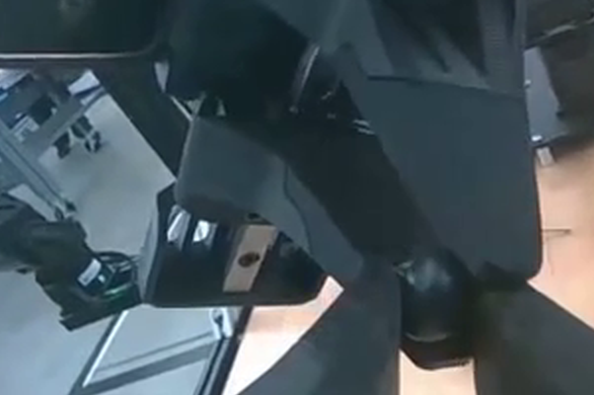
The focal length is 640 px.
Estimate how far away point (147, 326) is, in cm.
228.8
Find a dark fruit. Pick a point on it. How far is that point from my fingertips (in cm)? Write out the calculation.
Where the fingertips would meet: pixel (446, 295), depth ≈ 10.9 cm
Dark fruit: pixel (431, 305), depth ≈ 10.2 cm
Ahead = object depth - fingertip depth = 10.2 - 10.9 = -0.7 cm
Right of the fingertips ≈ -0.3 cm
Down from the fingertips ≈ 0.0 cm
Straight-line distance = √(ahead² + right² + down²) = √((-0.7)² + (-0.3)² + 0.0²) = 0.8 cm
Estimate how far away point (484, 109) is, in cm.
10.8
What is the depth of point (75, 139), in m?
4.461
